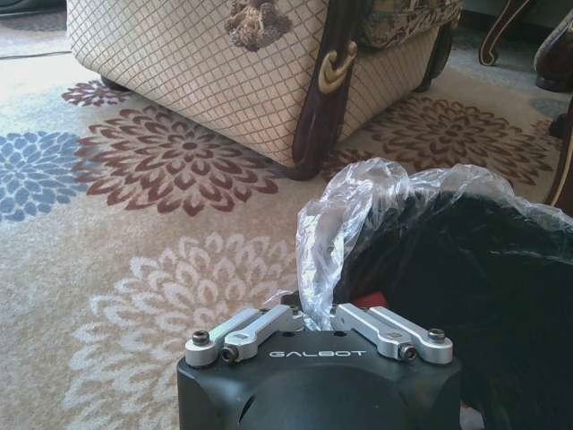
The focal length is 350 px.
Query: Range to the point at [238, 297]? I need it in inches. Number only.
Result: 24.2
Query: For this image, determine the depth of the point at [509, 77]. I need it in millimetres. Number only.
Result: 1647
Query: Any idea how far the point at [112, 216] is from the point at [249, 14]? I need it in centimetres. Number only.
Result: 48.5
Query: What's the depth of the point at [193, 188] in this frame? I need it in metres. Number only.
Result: 0.827
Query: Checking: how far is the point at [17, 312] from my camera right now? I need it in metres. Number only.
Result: 0.557
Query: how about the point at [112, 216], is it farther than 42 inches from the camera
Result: No
